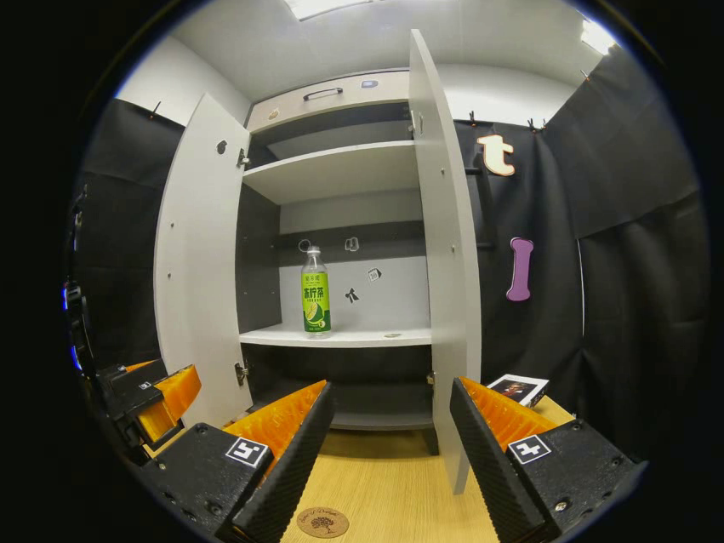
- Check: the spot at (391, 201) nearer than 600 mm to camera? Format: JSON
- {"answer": false}
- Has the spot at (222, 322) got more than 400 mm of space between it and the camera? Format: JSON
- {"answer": true}
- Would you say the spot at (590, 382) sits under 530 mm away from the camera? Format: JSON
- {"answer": false}
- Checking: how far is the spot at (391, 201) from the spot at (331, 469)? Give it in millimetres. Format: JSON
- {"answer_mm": 899}
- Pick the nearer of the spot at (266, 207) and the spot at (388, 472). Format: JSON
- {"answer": "spot at (388, 472)"}
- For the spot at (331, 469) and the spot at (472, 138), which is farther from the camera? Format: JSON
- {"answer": "spot at (472, 138)"}
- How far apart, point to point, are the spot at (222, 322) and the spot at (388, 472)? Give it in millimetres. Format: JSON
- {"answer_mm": 551}
